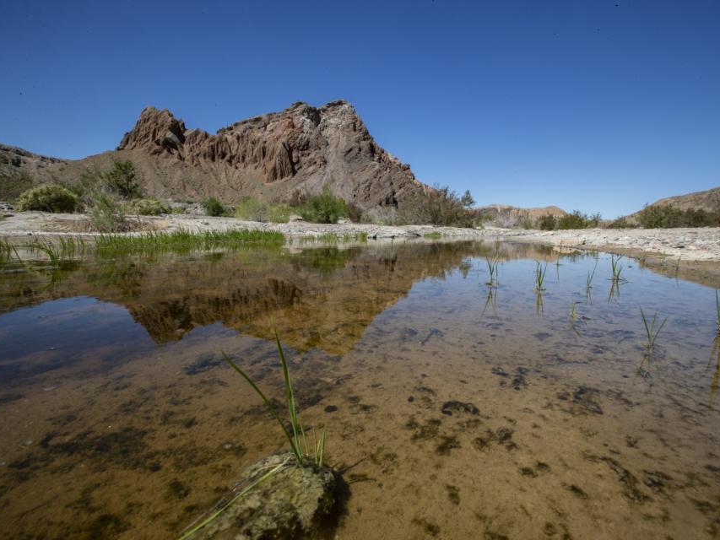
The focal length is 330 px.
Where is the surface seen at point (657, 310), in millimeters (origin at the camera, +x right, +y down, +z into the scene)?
(2484, 335, 2658)

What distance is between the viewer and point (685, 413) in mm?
1237

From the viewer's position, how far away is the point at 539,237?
1631 cm

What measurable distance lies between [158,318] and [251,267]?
2.83m

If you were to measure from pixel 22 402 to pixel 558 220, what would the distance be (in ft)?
91.3

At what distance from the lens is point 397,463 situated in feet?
3.41

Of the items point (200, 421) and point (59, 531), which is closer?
point (59, 531)

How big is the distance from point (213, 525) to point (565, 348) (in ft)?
6.28

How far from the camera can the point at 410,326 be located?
7.74 feet

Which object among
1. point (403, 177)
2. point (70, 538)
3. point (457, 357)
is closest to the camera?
point (70, 538)

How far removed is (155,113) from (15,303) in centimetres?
8368

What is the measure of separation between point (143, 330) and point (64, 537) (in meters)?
1.67

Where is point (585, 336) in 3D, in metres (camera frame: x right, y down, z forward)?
(1.48, 0.43, 2.10)

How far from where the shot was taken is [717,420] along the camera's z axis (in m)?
1.19

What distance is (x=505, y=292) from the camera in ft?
11.2

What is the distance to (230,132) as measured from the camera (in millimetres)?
73588

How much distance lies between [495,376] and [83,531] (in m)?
1.54

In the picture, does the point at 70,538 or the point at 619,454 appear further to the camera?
the point at 619,454

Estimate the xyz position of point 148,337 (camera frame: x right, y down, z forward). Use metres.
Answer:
(-1.36, 0.43, 2.17)

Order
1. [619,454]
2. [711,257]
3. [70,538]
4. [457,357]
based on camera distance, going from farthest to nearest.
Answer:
[711,257]
[457,357]
[619,454]
[70,538]

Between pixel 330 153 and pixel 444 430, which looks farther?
pixel 330 153

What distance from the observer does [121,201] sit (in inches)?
523

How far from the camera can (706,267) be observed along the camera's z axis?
5.20 metres
